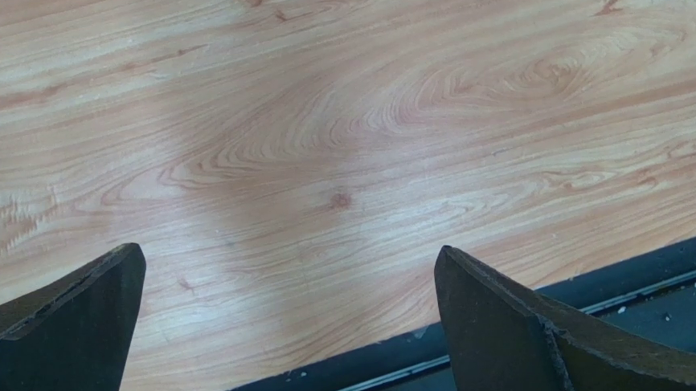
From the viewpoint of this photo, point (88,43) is 35 centimeters away.
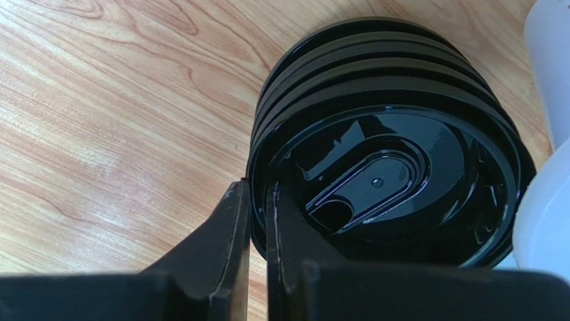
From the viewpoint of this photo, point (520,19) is 17 centimeters away.
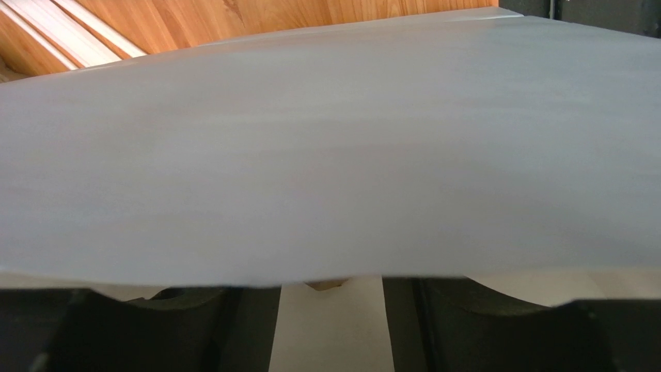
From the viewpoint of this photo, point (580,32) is 23 centimeters away.
